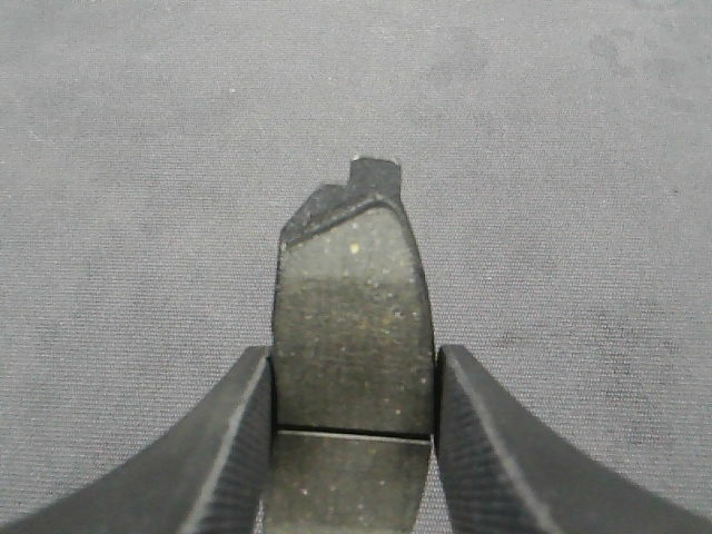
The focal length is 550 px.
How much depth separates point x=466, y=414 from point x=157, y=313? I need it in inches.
approx. 8.9 in

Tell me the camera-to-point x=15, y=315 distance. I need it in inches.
approx. 12.7 in

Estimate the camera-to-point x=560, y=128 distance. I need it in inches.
approx. 14.8 in

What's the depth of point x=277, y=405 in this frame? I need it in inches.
approx. 4.5 in

